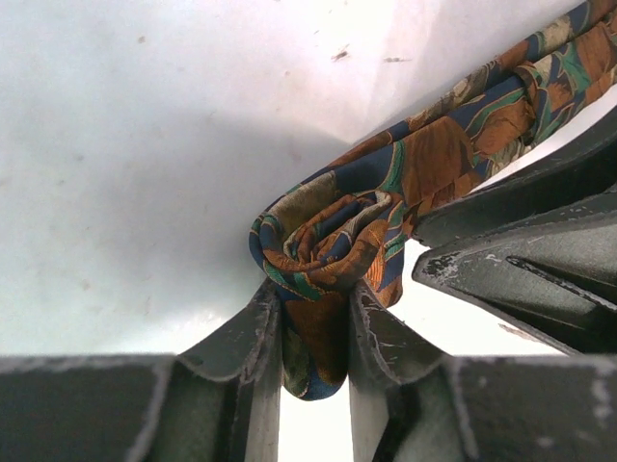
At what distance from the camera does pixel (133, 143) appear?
It's 12.3 cm away.
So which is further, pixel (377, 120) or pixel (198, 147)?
It would be pixel (377, 120).
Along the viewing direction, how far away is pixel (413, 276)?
Maybe 16.0 cm.
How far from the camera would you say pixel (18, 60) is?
About 10.4 cm.
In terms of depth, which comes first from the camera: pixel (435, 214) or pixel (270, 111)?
Closer: pixel (270, 111)
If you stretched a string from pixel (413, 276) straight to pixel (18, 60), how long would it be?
Roughly 13.9 cm in a straight line.
